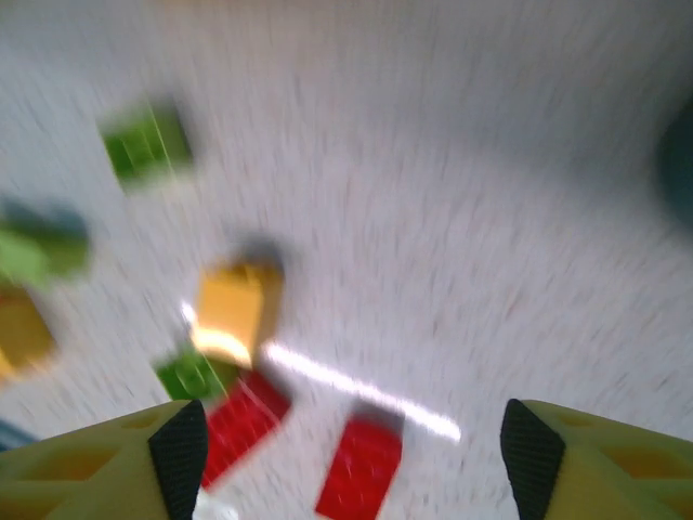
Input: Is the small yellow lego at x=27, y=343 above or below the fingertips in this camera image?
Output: Above.
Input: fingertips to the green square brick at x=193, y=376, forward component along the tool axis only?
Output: About 102 mm.
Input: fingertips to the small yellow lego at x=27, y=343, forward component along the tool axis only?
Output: About 127 mm.
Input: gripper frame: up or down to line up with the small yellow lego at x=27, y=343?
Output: Down.
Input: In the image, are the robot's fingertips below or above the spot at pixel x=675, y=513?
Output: Above.
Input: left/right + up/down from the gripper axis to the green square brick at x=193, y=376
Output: Left by 82 mm, down by 77 mm.
